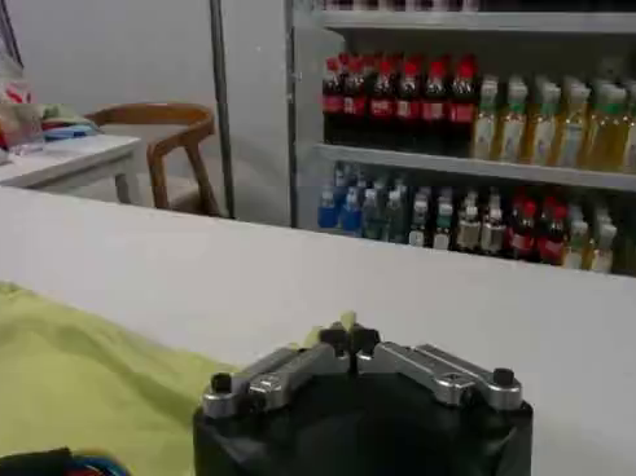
The distance between the camera and the point at (520,208) comes out to 118.2 centimetres.
Relative to the camera, the point at (198,260) sits at a depth of 50.7 centimetres.
The point at (606,234) appears at a camera distance of 110.8 centimetres.
